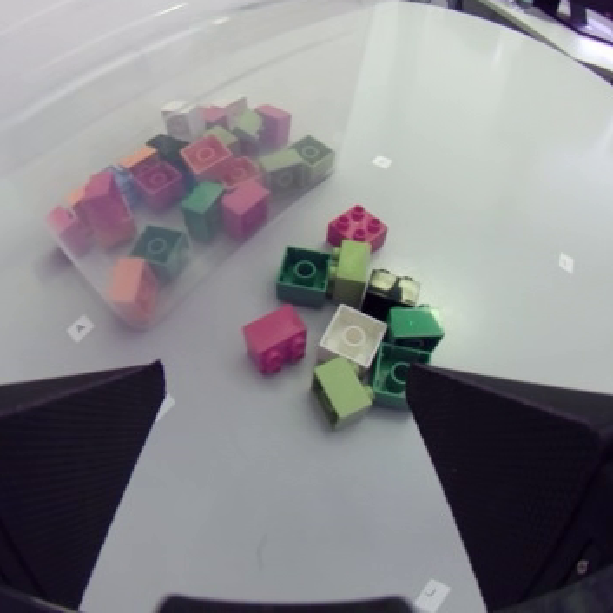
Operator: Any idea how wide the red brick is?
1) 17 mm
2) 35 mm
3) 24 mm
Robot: 2) 35 mm
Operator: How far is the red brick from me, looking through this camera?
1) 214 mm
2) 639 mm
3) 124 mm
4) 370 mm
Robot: 1) 214 mm
